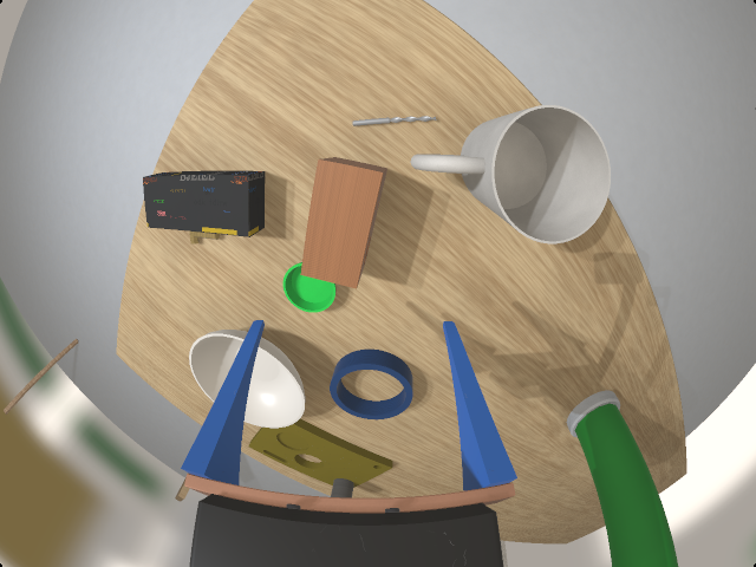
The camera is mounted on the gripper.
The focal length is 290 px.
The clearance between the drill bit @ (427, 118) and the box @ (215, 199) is 0.087 meters.
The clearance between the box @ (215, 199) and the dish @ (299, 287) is 0.044 meters.
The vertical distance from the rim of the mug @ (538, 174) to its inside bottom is 0.088 meters.
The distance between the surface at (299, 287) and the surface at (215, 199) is 0.115 meters.
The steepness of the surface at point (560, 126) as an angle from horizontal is 90°.
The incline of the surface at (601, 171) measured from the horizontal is 90°.
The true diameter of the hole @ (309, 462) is 0.050 meters.
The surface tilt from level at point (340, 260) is 0°.
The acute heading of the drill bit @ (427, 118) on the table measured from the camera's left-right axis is 4°.
